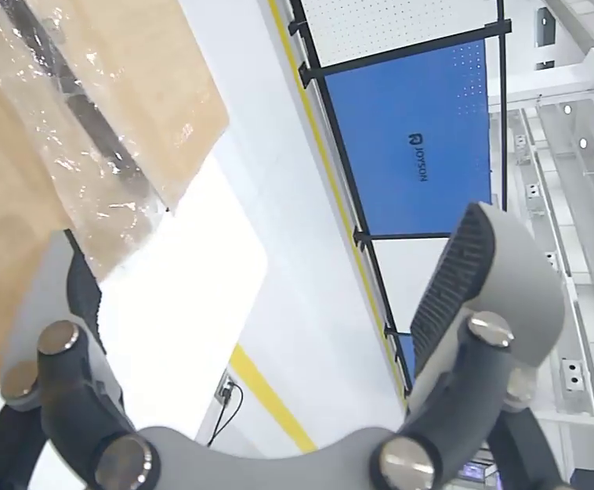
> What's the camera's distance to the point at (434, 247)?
Roughly 124.2 in from the viewpoint.
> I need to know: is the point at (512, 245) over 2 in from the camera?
Yes.
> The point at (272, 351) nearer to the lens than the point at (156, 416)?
No.
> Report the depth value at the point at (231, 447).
Estimated at 64.3 in.
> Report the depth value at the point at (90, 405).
Roughly 2.7 in.
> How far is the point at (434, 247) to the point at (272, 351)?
It comes to 71.4 in.
